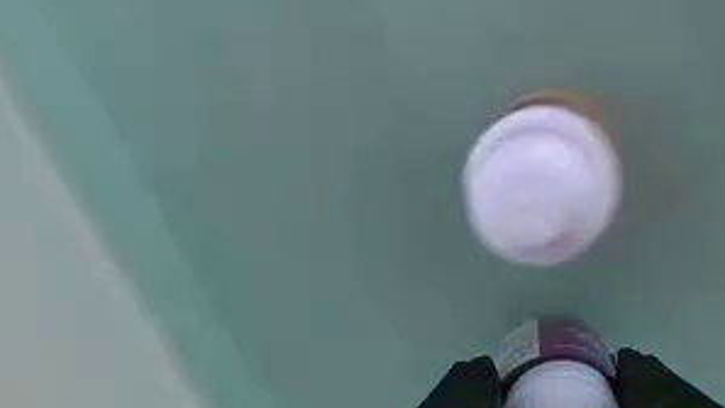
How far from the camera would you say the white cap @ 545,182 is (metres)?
0.084m
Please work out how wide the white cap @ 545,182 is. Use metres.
0.018m
